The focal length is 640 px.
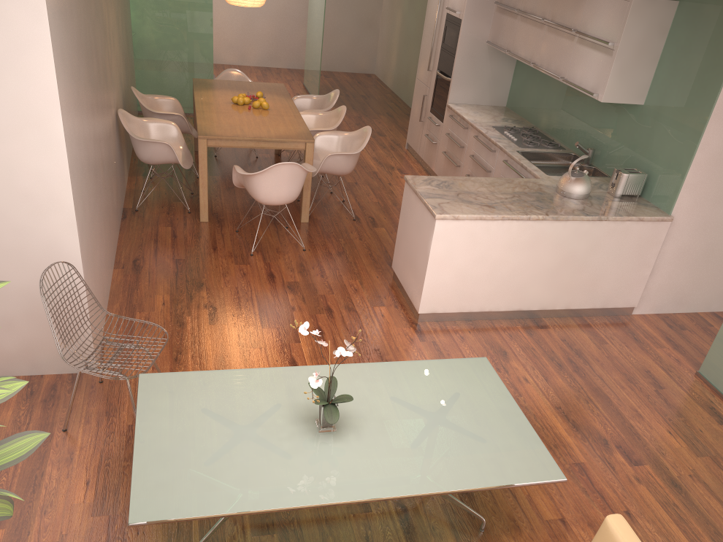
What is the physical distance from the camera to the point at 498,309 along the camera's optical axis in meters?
5.03

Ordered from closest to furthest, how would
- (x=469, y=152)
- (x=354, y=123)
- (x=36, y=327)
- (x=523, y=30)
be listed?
(x=36, y=327) → (x=523, y=30) → (x=469, y=152) → (x=354, y=123)

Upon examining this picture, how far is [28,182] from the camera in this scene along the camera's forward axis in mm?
3340

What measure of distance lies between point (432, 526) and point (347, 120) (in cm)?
738

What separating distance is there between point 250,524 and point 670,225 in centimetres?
385

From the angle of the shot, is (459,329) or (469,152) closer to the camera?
(459,329)

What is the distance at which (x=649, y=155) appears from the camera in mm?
5243

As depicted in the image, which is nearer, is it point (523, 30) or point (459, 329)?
point (459, 329)

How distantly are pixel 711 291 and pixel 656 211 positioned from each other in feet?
3.46

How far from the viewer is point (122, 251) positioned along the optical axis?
17.7 feet

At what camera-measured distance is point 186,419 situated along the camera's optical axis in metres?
2.88

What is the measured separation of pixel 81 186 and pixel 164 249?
5.87 ft

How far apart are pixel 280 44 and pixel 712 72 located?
8.83 m

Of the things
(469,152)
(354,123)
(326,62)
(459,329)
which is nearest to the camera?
(459,329)

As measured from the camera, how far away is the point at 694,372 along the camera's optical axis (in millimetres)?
4750

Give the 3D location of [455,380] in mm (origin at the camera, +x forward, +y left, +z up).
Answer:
(3382, -497, -580)

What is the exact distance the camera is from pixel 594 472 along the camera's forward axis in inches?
145

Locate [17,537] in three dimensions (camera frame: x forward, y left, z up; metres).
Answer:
(2.85, 1.59, -1.23)

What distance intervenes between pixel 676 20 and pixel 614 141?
1.01 meters

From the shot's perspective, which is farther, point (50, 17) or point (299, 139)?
point (299, 139)

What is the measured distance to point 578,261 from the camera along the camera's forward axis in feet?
16.4

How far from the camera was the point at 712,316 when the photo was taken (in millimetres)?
5560

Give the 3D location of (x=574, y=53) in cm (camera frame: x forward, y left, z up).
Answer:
(560, -178, 180)
